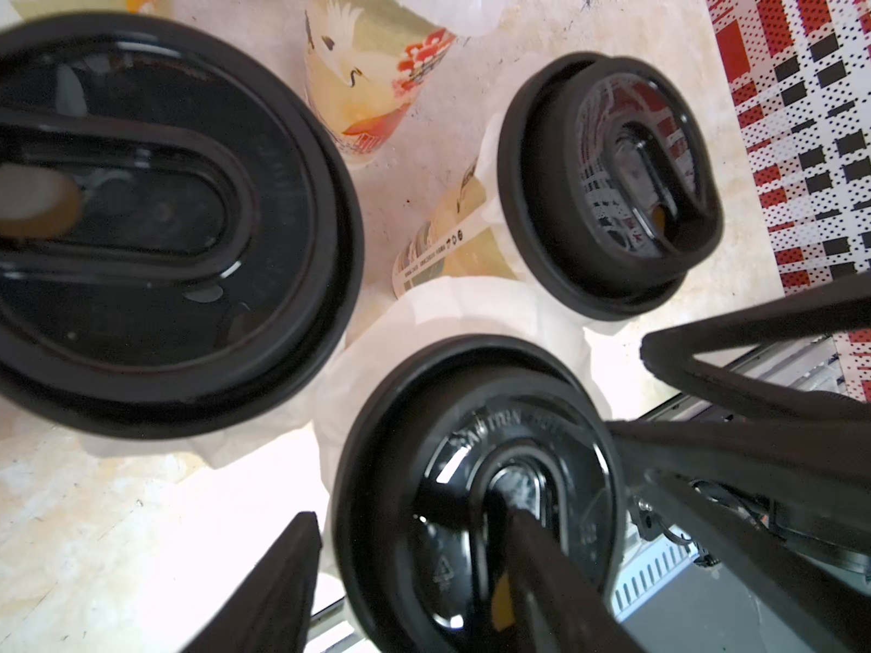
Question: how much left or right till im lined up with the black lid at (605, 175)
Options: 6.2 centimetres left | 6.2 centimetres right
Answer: 6.2 centimetres right

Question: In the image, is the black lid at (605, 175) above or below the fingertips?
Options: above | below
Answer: above

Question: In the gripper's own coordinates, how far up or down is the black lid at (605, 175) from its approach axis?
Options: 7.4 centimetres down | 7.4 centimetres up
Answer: 7.4 centimetres up

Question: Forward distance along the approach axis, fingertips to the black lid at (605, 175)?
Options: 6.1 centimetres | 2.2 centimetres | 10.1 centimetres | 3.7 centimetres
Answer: 6.1 centimetres

